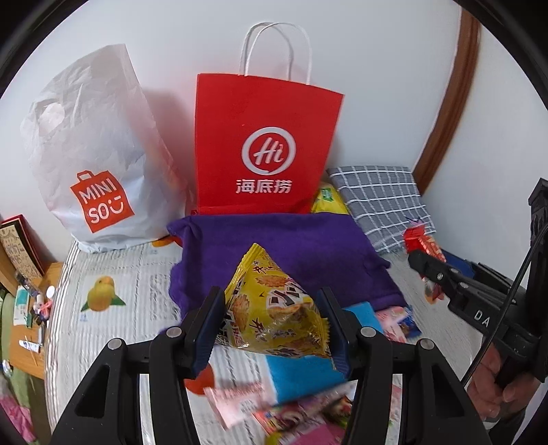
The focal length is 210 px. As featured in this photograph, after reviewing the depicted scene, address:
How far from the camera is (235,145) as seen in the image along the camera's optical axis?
0.285 meters

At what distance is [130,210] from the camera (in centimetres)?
26.0

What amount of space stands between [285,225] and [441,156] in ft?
1.957

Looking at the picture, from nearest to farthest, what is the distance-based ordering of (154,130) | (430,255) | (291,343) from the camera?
1. (291,343)
2. (430,255)
3. (154,130)

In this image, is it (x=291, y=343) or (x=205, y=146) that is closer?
(x=291, y=343)

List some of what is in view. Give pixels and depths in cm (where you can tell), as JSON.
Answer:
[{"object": "bed", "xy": [113, 274], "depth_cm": 27.2}, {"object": "red paper bag", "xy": [263, 144], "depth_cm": 29.5}, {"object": "yellow snack packet", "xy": [274, 308], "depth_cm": 8.8}, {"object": "white Miniso bag", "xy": [92, 154]}, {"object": "purple cloth", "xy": [291, 246], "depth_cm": 37.9}]

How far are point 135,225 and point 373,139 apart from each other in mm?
566

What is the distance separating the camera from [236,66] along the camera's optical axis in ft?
0.887

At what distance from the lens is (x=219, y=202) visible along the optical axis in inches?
13.96

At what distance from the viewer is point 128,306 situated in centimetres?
24.3

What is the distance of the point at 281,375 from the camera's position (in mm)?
173

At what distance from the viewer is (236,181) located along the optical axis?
333 mm

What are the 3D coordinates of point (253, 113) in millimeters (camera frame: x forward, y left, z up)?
(255, 23, 173)

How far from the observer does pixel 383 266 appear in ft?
1.099

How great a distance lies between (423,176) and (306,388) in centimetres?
72.6

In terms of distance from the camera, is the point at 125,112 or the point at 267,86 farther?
the point at 267,86

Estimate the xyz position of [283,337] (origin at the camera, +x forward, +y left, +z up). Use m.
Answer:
(0.085, -0.006, -0.043)

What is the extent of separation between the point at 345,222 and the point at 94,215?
0.462 meters
